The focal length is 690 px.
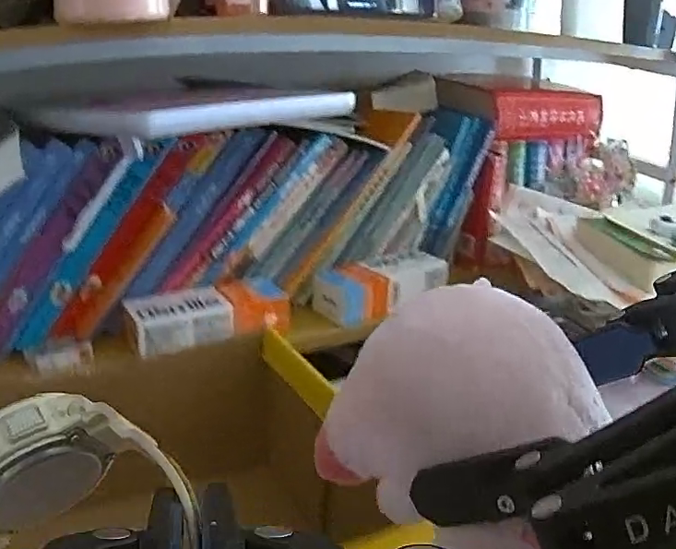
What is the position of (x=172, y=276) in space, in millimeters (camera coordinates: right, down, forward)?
(-150, 1, 617)

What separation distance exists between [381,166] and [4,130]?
0.364m

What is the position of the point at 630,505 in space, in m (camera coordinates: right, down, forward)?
(0.059, 0.043, 0.121)

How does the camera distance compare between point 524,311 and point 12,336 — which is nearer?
point 524,311

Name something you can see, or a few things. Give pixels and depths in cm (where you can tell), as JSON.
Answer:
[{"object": "pale wristwatch", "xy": [35, 473], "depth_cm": 13.7}, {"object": "bookshelf", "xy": [289, 40]}]

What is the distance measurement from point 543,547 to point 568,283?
0.539 m

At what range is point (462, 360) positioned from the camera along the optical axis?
7.56 inches

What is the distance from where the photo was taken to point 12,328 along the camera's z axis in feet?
1.802

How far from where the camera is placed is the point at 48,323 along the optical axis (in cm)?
56.5

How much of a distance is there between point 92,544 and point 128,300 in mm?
528

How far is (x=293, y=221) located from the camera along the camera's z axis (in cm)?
67.0

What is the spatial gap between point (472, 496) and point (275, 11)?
0.470 metres

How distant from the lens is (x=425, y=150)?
28.74 inches

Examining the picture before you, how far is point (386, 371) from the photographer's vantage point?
0.202 m

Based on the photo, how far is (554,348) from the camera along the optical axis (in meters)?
0.197

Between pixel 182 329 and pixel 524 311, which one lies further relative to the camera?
pixel 182 329

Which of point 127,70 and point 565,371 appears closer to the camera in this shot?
point 565,371

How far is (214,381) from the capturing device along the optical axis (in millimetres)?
463
